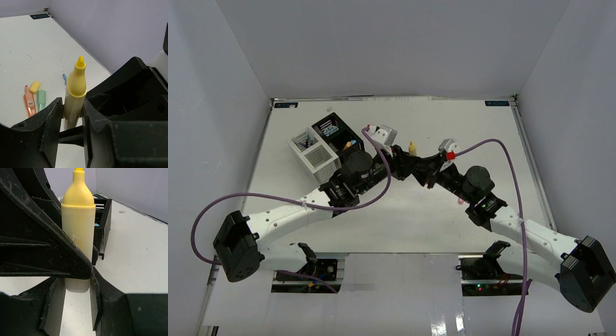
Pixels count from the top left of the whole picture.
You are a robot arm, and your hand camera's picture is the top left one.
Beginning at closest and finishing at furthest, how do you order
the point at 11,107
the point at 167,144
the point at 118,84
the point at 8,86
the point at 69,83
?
1. the point at 167,144
2. the point at 69,83
3. the point at 118,84
4. the point at 11,107
5. the point at 8,86

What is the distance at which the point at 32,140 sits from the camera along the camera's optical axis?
59 mm

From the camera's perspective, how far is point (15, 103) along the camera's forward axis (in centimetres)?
38.8

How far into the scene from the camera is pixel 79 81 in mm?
100

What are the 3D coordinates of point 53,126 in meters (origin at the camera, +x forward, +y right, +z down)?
(0.107, -0.024, 0.034)

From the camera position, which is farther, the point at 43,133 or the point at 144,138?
the point at 43,133

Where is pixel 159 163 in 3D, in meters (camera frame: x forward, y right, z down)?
(0.030, 0.016, 0.017)

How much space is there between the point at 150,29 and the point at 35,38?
0.47m

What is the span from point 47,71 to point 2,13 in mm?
356

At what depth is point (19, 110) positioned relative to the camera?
0.38 m

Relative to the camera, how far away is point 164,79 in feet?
0.47

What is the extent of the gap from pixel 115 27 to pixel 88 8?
160 millimetres

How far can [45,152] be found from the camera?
0.08 metres

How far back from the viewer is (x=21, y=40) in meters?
0.54

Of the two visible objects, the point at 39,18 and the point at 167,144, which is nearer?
the point at 167,144

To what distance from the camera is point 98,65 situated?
0.67 metres

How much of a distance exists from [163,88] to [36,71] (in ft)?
1.41

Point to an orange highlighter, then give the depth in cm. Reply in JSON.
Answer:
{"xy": [30, 103], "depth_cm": 39.5}
